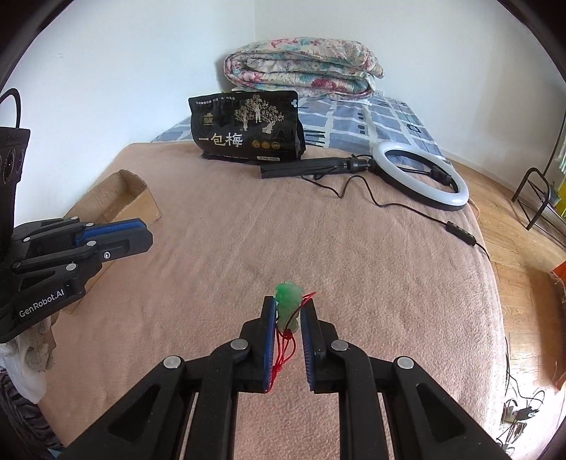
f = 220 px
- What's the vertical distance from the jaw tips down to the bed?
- ~10.2 centimeters
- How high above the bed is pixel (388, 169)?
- ~2.8 centimeters
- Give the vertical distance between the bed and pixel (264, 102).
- ~13.5 centimeters
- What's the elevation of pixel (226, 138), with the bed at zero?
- ~6.3 centimeters
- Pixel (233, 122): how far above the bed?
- ~9.3 centimeters
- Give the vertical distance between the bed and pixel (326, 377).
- ~14.4 centimeters
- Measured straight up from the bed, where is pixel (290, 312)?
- ~10.8 centimeters
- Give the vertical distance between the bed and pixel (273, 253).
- ~0.0 centimeters
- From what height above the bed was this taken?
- ~22.6 centimeters
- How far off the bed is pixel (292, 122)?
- ~10.1 centimeters
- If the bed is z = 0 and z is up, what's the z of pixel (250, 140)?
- ~6.2 centimeters
